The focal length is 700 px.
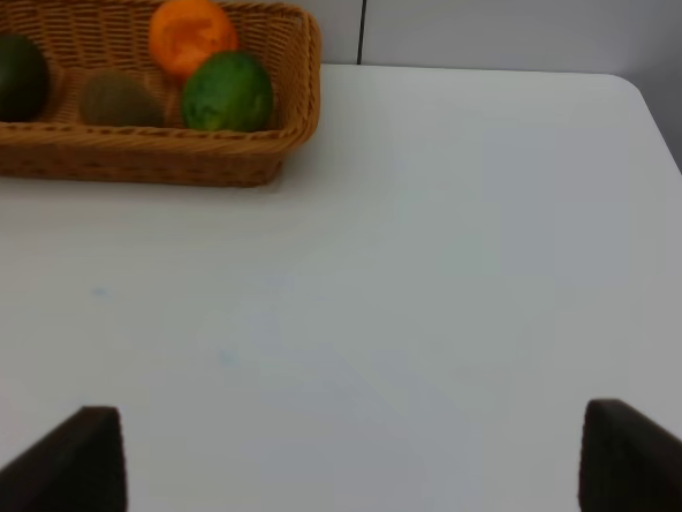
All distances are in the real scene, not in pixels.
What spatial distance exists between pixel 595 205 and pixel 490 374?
0.191 meters

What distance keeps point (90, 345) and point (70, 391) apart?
0.109 ft

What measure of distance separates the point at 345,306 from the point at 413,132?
0.201 m

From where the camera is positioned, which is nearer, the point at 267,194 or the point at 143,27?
the point at 267,194

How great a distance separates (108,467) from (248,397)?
1.039ft

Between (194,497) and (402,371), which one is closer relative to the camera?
(194,497)

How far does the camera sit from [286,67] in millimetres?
619

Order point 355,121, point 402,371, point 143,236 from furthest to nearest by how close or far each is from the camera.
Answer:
point 355,121 → point 143,236 → point 402,371

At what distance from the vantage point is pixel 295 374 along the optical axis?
1.423ft

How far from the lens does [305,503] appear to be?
37.9 cm

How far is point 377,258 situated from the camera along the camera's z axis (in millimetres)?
503

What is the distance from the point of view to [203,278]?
1.580ft

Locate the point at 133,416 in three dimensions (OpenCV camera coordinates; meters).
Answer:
(-0.120, 0.093, 0.408)

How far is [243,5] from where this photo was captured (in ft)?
2.031

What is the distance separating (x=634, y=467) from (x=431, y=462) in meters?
0.310

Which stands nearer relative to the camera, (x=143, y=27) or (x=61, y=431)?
(x=61, y=431)

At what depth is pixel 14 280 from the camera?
0.470 m

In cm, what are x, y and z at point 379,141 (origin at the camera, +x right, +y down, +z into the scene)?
(3.3, -9.7, 59.3)

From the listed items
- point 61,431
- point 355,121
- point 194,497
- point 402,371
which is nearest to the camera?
point 61,431

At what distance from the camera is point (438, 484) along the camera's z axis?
0.390m

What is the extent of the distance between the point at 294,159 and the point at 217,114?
0.268 ft

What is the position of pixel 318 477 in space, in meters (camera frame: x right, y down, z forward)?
(-0.012, 0.123, 0.389)

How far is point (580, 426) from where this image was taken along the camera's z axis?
421 mm
